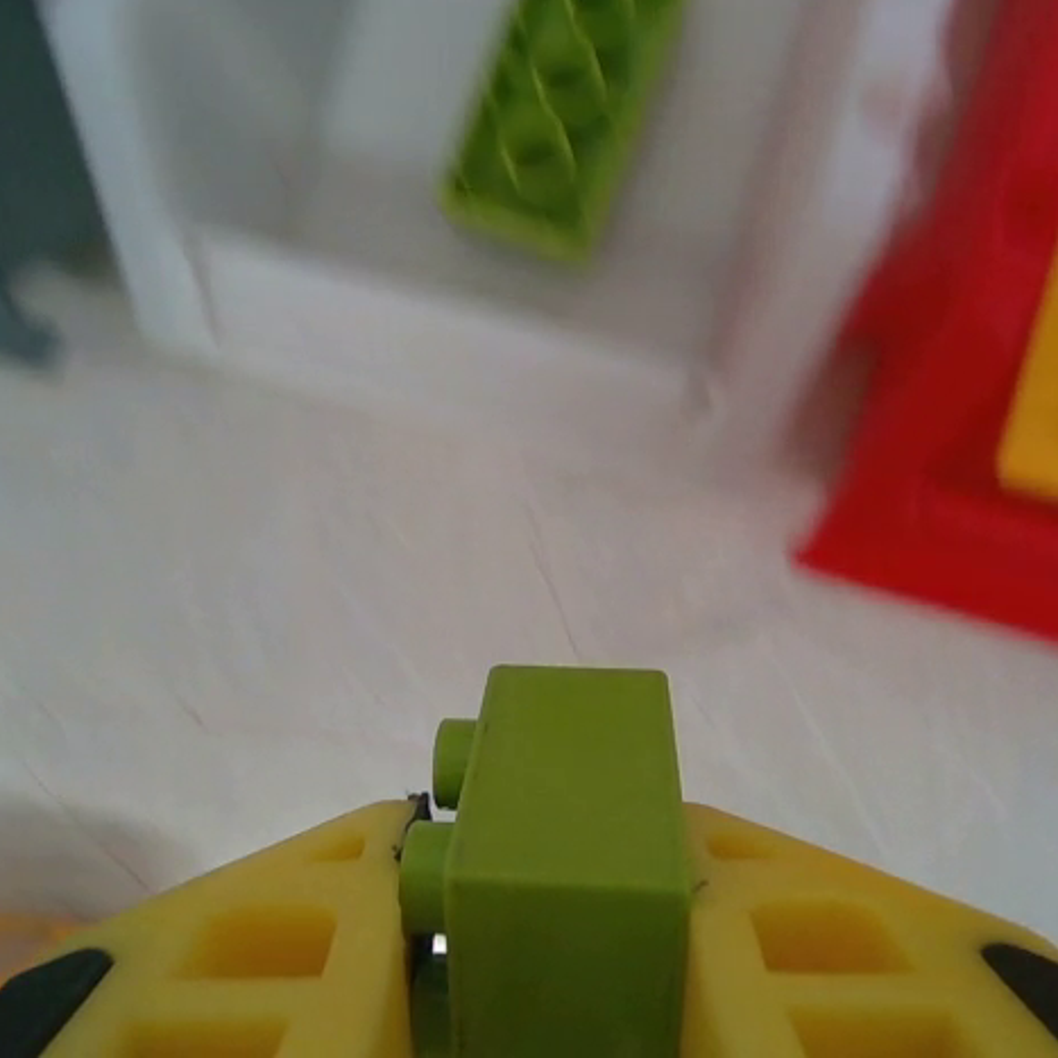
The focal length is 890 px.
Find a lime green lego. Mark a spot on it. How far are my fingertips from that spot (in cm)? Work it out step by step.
Where the fingertips would meet: pixel (540, 853), depth ≈ 9.3 cm
Lime green lego: pixel (565, 841), depth ≈ 7.0 cm
Ahead = object depth - fingertip depth = 7.0 - 9.3 = -2.3 cm
Right of the fingertips ≈ 0.2 cm
Down from the fingertips ≈ -0.9 cm
Total distance = √(ahead² + right² + down²) = √((-2.3)² + 0.2² + (-0.9)²) = 2.5 cm
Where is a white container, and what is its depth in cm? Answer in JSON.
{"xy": [427, 311], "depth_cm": 15.3}
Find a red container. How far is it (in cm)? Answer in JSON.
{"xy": [945, 504], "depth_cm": 14.9}
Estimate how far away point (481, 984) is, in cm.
7.0
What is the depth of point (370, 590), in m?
0.203
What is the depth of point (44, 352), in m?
0.173
